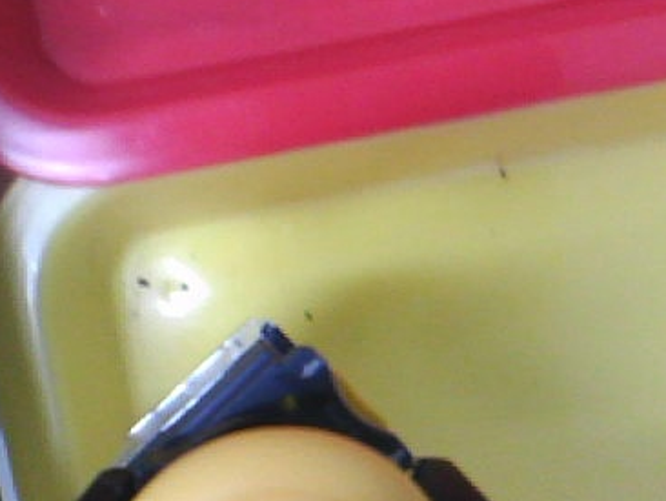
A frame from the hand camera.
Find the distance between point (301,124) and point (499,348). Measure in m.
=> Approx. 0.078 metres
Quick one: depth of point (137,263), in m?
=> Approx. 0.212 metres
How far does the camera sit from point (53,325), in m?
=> Approx. 0.188 metres
